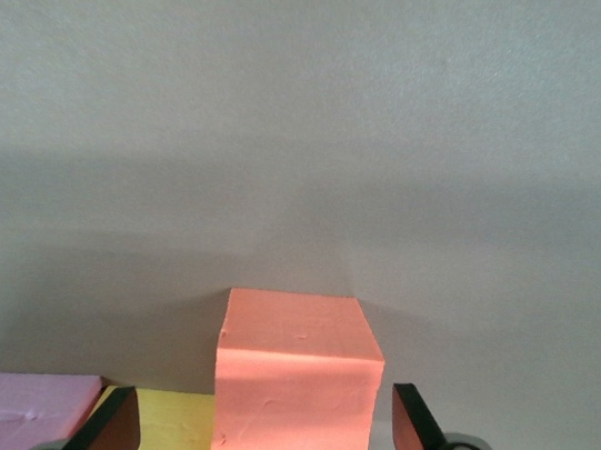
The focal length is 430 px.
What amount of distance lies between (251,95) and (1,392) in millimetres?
183

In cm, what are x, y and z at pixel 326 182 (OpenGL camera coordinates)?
(1.2, 1.9, -19.8)

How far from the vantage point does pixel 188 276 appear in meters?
0.205

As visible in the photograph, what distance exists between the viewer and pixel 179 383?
217mm

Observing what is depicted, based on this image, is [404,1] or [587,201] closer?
[404,1]

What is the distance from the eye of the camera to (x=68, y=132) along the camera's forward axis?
0.189 meters

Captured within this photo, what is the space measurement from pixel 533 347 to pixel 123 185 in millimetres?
222

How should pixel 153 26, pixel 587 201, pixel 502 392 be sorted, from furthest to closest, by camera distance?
pixel 502 392 > pixel 587 201 > pixel 153 26

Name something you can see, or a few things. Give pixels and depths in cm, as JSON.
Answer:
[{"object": "yellow block", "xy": [164, 439], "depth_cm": 18.5}, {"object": "orange block", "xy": [296, 386], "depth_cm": 15.1}, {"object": "pink block", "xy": [20, 413], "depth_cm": 18.7}]

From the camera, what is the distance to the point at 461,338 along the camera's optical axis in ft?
0.727

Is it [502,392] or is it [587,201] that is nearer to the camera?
[587,201]

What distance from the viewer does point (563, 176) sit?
0.204 m

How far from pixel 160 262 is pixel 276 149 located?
7.6 centimetres

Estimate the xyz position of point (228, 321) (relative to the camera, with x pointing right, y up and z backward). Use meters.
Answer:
(-0.029, -0.038, -0.169)

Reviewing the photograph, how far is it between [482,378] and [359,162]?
13.5 centimetres

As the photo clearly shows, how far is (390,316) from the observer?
0.709 feet

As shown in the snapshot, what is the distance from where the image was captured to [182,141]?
192 millimetres

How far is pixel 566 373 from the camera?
23.0 centimetres
